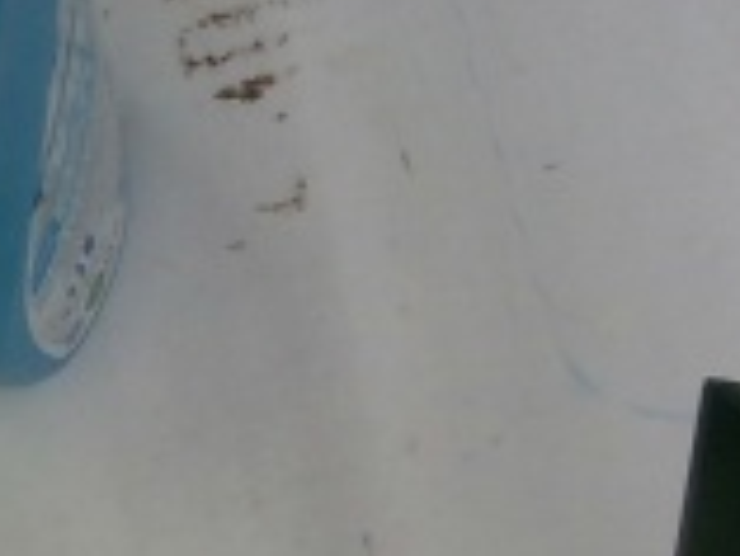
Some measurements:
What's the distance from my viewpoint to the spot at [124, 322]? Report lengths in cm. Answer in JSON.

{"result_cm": 26.4}

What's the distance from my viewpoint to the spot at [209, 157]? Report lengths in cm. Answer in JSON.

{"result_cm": 27.7}

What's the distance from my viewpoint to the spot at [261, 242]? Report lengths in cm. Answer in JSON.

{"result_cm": 27.4}

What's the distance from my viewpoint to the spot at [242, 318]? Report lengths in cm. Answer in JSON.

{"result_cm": 26.9}

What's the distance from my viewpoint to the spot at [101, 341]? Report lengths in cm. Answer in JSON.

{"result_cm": 26.2}

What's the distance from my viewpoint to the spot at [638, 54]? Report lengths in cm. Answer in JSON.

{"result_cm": 30.0}

